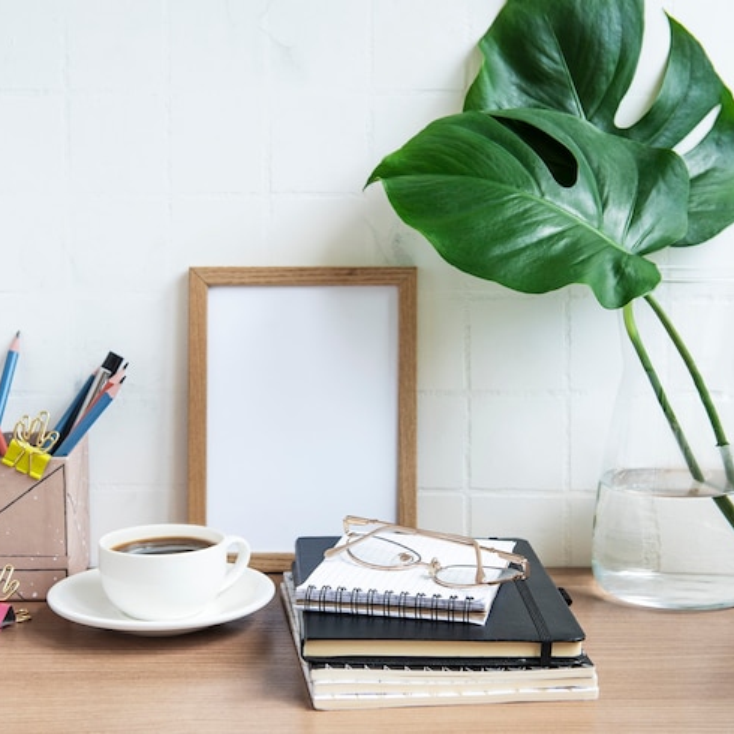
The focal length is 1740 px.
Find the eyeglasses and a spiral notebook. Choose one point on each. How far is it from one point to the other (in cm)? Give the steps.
Eyeglasses: pixel (402, 556), depth ≈ 103.5 cm
Spiral notebook: pixel (400, 586), depth ≈ 98.5 cm
Gap across the image ≈ 1.2 cm
Depth gap = 103.5 − 98.5 = 5.0 cm
Distance = √(gap across the image² + depth gap²) = √(1.2² + 5.0²) = 5.1 cm
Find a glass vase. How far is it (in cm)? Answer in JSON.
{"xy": [682, 451], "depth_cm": 108.9}
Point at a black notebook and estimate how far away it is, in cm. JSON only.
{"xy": [421, 638], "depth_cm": 94.6}
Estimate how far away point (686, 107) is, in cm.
113.1
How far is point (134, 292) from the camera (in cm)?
115.8
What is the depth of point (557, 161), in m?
1.114
